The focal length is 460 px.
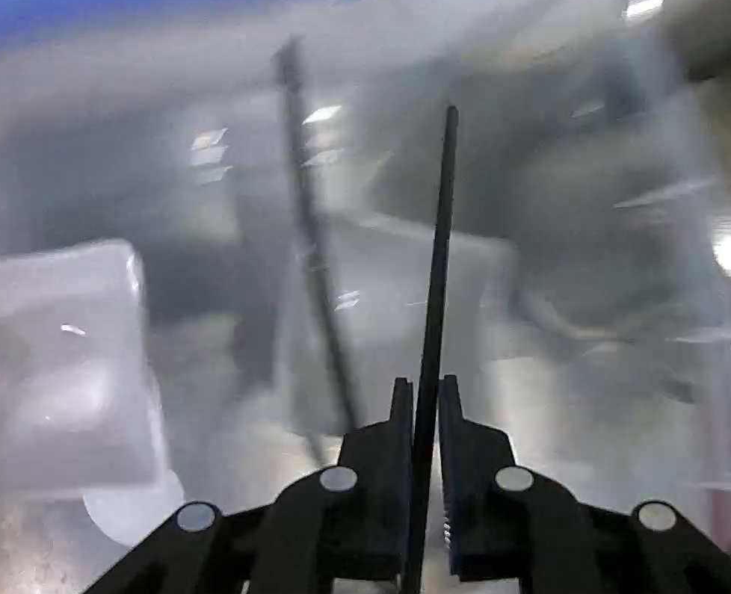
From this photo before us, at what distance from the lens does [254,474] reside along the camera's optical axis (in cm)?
17.3

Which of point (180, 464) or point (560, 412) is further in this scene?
point (560, 412)

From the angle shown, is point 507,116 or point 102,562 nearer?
point 102,562

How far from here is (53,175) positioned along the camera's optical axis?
0.15 meters

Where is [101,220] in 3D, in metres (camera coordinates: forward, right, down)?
(0.163, -0.108, -0.030)

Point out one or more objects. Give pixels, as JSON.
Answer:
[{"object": "clear organizer tray", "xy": [45, 368]}, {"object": "thin black chopstick", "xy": [437, 249]}]

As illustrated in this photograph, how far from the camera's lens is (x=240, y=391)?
6.96 inches

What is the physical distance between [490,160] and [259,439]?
0.595 feet

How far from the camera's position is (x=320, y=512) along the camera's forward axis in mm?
69

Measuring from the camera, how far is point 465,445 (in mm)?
88

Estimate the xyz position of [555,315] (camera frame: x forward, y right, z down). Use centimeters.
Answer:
(23.5, 10.3, 1.0)

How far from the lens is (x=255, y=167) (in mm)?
190

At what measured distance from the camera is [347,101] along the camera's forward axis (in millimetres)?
207

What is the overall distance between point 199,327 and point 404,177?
11.7 centimetres

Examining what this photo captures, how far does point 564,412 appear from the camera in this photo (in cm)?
23.1

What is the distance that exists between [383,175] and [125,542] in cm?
20.0

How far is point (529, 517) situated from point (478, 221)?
0.18m
